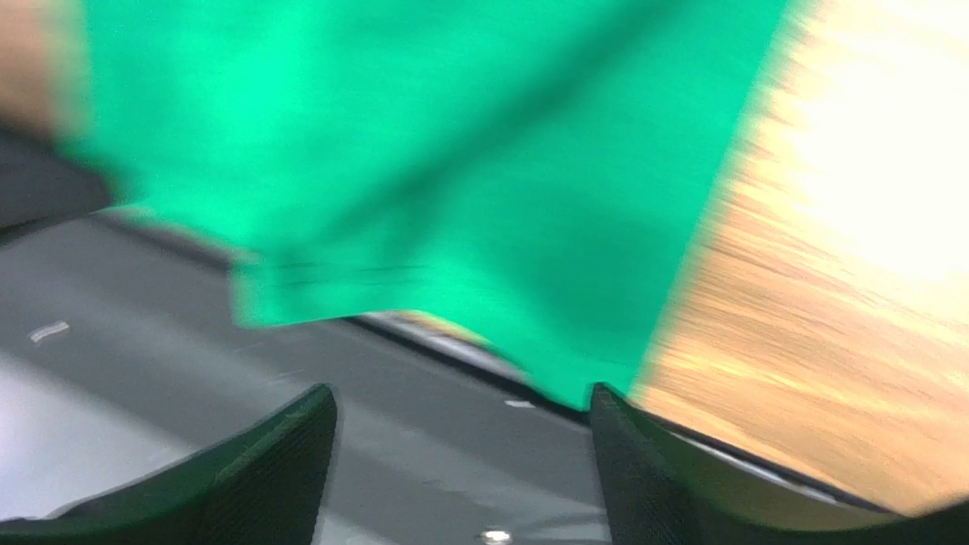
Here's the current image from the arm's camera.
What's the straight-line gap from fingertip to the cloth located at <446, 146>? Use inches. A rough figure will do.
3 inches.

